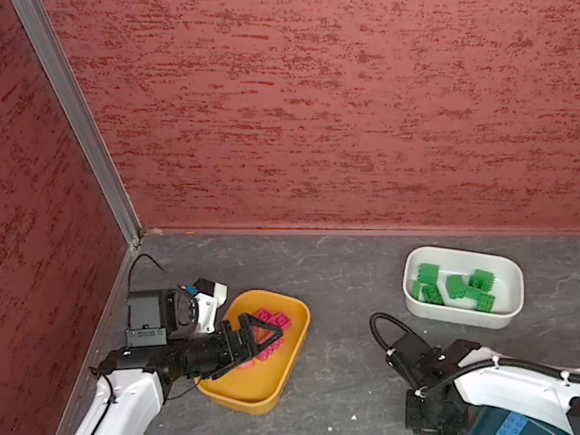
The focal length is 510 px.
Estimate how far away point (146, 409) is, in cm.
57.0
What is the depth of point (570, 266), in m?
1.202
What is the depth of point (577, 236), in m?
1.254
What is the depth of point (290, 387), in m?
0.979
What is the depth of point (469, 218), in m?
1.254
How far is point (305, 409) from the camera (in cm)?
95.0
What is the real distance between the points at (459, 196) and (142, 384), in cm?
85.4
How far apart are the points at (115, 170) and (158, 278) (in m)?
0.263
